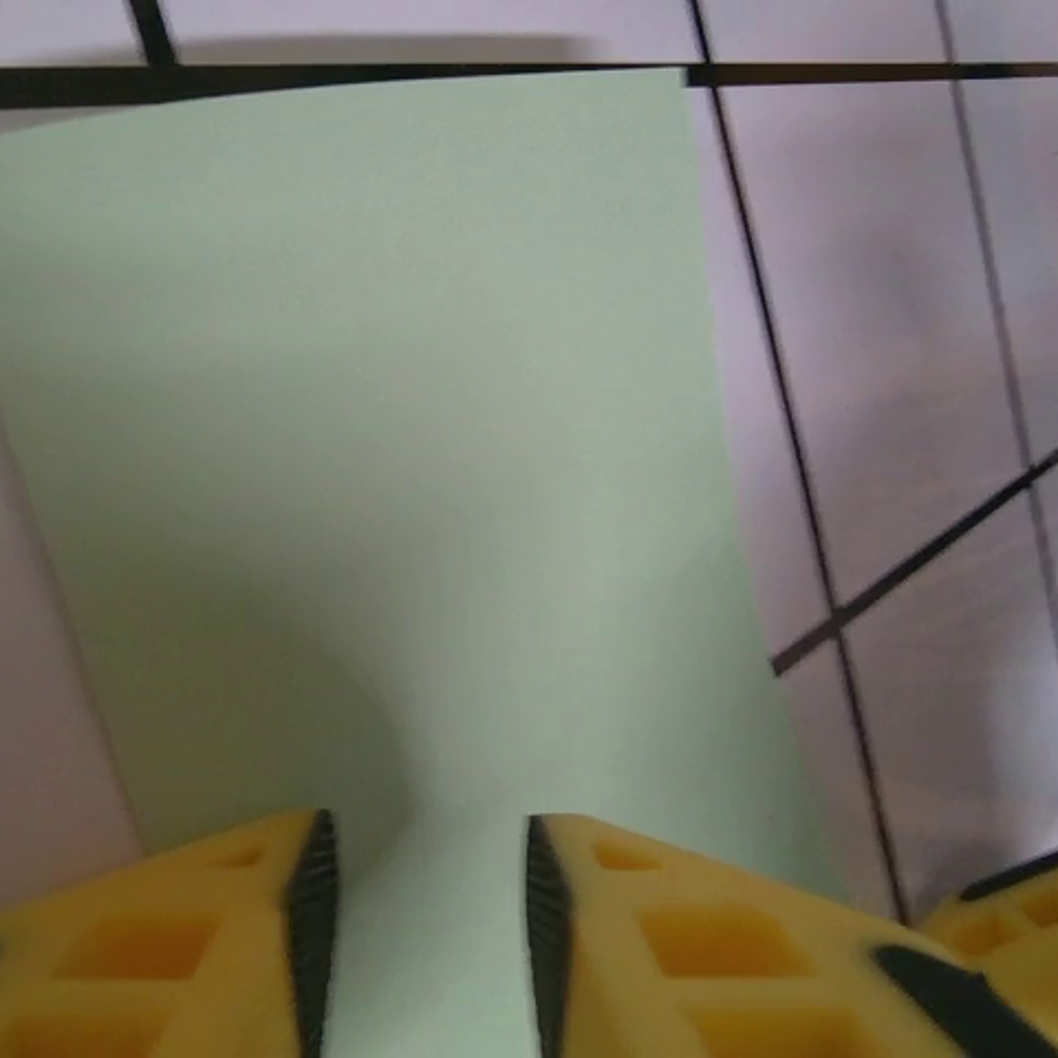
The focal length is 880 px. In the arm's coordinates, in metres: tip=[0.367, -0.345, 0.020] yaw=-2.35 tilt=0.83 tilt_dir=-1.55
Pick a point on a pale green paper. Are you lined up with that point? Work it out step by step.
Pale green paper: pixel (349, 362)
Where the gripper would land, going straight down: (378, 833)
Error right in the image ≈ -0.005 m
Error up in the image ≈ 0.055 m
Image right, in the arm's axes = (cos(yaw), sin(yaw)) = (cos(-2.35), sin(-2.35)) = (-0.703, -0.711)
Image up, in the arm's axes = (-sin(yaw), cos(yaw)) = (0.711, -0.703)
Move = error right × image right + error up × image up = -0.005 × (-0.703, -0.711) + 0.055 × (0.711, -0.703) = (0.043, -0.035) m
Target = tip + move = (0.367, -0.345) + (0.043, -0.035) = (0.410, -0.380) m
Length of the move = √(0.043² + (-0.035)²) = 0.055 m
Lined up (within 0.02 m)? 0.055 ≥ 0.02, so no
